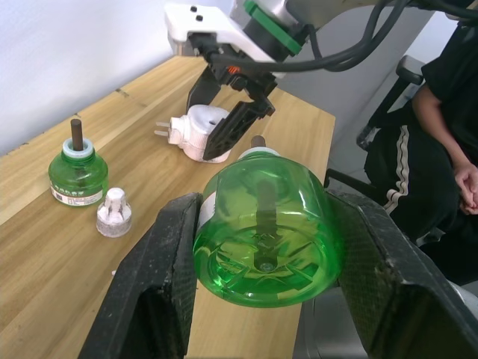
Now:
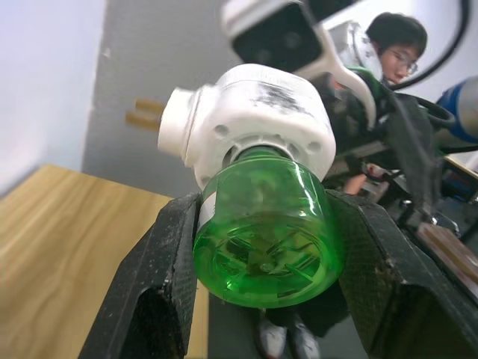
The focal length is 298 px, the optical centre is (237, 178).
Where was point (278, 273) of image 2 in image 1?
moved
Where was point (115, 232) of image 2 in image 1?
hidden
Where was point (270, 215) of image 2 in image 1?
moved
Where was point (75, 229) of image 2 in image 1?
[212, 102]
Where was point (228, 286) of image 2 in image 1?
moved
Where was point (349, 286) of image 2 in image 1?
on the gripper
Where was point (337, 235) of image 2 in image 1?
on the gripper
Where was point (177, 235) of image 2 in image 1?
on the gripper
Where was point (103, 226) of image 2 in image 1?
[234, 105]
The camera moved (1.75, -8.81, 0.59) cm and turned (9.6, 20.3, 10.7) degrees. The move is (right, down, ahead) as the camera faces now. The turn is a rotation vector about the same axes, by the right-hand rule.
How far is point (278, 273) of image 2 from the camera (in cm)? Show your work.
In image 1: it moved, so can't triangulate
Depth ≈ 8.6 cm
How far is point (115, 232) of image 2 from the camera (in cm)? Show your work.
In image 1: hidden, so can't triangulate
Depth ≈ 42.4 cm
